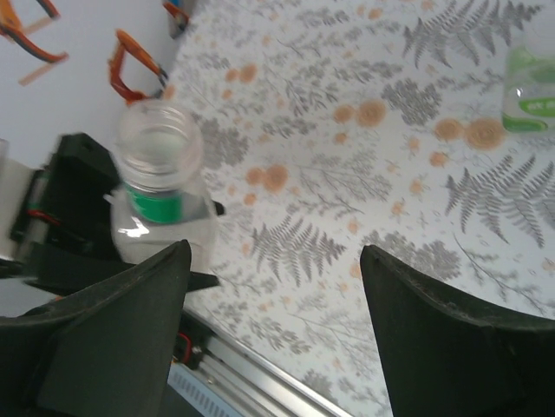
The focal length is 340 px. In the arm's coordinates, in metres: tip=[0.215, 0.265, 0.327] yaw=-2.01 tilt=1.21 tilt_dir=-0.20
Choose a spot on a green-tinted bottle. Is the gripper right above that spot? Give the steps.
Green-tinted bottle: pixel (531, 90)
Going straight down, the gripper lands at: (419, 284)
Gap right in the picture ≈ 0.129 m
Gap up in the picture ≈ 0.158 m
Picture right, in the arm's axes = (cos(yaw), sin(yaw)) = (cos(-2.01), sin(-2.01)) = (-0.425, -0.905)
Picture up, in the arm's axes = (-sin(yaw), cos(yaw)) = (0.905, -0.425)
Move = gap right · picture right + gap up · picture up = 0.129 · (-0.425, -0.905) + 0.158 · (0.905, -0.425) = (0.088, -0.184) m
New position = tip + move = (0.215, 0.265) + (0.088, -0.184) = (0.303, 0.081) m
Length of the move = √(0.088² + (-0.184)²) = 0.204 m
Lined up (within 0.02 m)? 0.204 ≥ 0.02, so no
